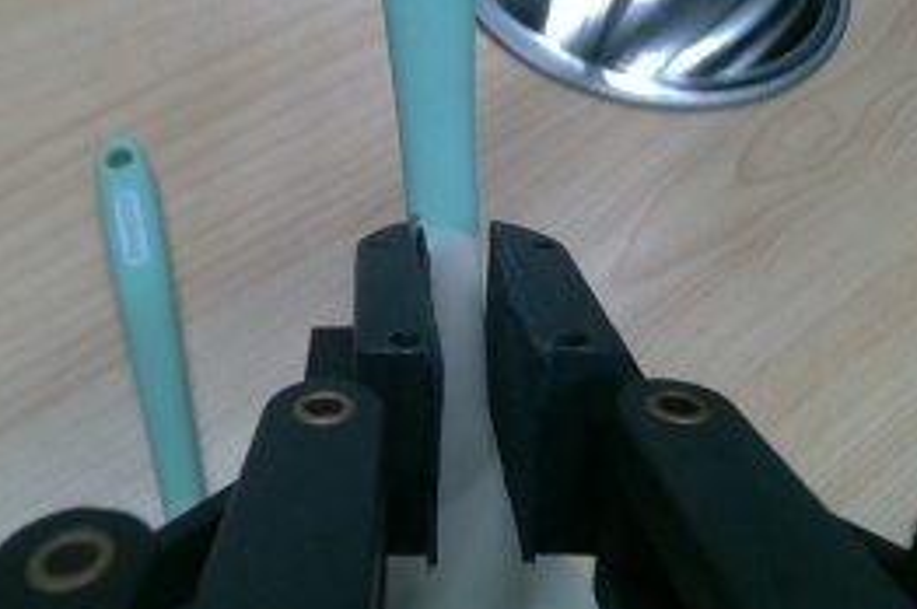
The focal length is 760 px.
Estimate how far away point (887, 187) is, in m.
0.227
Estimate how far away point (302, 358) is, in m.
0.194
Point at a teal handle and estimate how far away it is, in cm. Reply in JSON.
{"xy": [124, 169], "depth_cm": 21.2}
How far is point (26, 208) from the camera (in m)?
0.213
